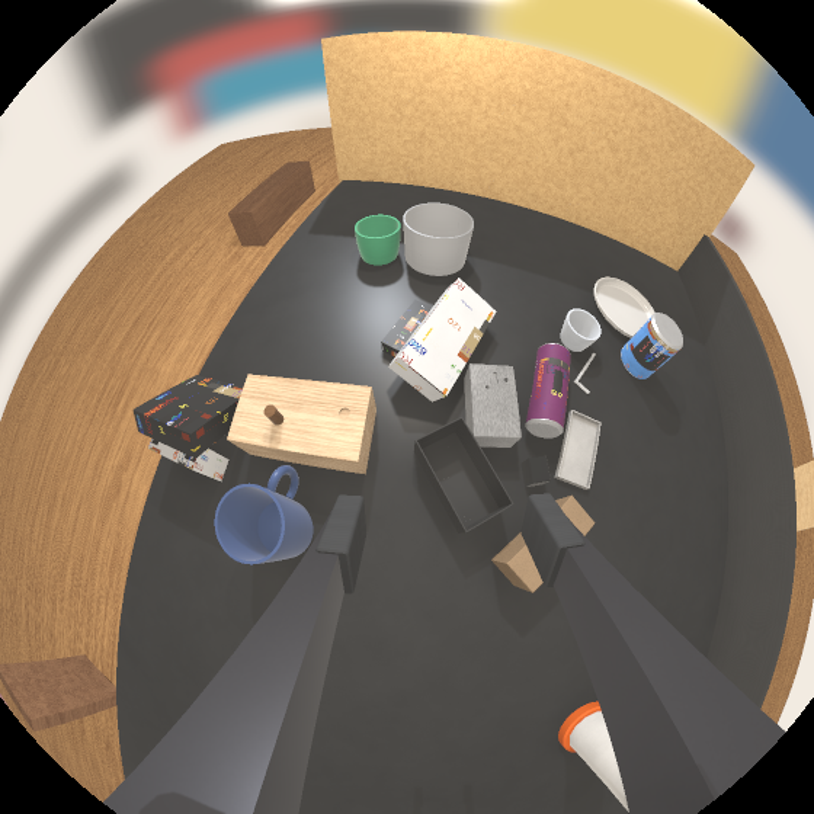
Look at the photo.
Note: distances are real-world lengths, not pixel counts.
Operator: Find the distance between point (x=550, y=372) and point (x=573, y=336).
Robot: 0.105 meters
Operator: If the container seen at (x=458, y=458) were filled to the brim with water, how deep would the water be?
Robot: 0.050 meters
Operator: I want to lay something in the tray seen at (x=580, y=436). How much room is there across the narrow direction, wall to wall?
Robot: 0.051 meters
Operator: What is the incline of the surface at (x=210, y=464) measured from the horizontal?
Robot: 90°
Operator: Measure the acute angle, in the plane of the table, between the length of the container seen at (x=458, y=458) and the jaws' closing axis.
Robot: 62°
